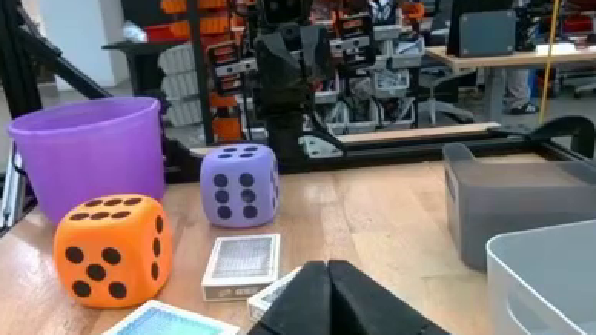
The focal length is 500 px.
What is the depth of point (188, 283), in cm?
46.9
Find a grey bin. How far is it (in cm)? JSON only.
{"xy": [527, 194], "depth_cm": 40.8}
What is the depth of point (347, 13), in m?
2.281
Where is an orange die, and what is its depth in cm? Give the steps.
Location: (111, 252)
Edges: (54, 251), (171, 251)
Span in pixels = 171 - 54 = 117 px
Real span ≈ 10.2 cm
Depth = focal length × real span / span in pixels = 500 × 10.2 / 117 = 43.6 cm
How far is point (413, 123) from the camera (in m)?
2.452
